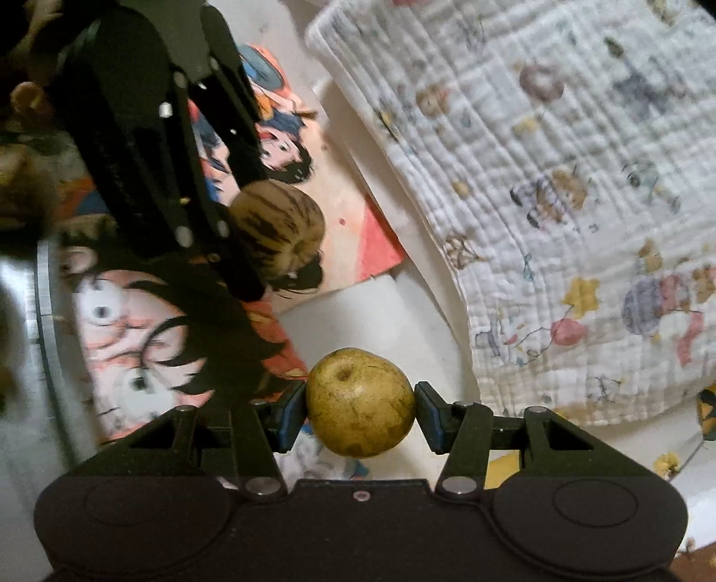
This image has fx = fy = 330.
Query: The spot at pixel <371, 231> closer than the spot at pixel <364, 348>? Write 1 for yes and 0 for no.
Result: 0
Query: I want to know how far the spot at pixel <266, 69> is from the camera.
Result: 0.329 meters
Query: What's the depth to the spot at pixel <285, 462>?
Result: 0.182 meters
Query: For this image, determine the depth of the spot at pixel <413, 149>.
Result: 0.258 meters
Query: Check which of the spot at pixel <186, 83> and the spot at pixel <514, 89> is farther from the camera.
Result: the spot at pixel <514, 89>
